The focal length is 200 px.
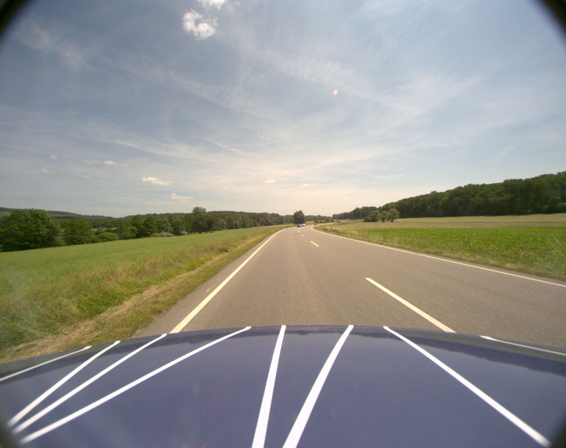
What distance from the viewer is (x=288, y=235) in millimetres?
27625

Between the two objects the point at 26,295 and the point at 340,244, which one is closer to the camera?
the point at 26,295

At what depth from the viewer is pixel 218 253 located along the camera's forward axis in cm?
1331

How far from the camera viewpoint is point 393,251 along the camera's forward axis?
37.0ft

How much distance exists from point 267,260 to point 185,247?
12.9 m

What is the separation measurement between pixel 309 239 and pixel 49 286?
1716 centimetres

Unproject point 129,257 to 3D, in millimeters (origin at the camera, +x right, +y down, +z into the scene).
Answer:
(-10711, 2129, 13783)

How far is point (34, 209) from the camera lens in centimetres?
7472

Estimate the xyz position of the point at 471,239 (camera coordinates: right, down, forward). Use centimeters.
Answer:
(2149, 153, 2280)

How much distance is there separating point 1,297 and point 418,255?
15.5 meters

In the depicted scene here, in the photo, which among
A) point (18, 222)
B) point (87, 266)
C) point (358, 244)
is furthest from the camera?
point (18, 222)

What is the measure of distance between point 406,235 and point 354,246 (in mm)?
23033

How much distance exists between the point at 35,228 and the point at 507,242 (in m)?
124

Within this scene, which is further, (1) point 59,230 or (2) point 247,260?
(1) point 59,230

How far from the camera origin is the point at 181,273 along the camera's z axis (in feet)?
27.1

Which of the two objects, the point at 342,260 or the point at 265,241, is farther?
the point at 265,241

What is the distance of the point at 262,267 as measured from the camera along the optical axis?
7818 mm

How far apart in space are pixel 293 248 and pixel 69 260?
57.5 ft

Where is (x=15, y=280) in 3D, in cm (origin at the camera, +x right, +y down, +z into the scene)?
(-1129, 225, 834)

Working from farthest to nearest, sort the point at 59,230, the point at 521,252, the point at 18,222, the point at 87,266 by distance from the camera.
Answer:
1. the point at 59,230
2. the point at 18,222
3. the point at 521,252
4. the point at 87,266

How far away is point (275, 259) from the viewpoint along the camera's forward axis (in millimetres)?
9394

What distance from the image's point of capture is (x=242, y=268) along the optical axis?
24.9ft

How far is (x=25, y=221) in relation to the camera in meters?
70.7
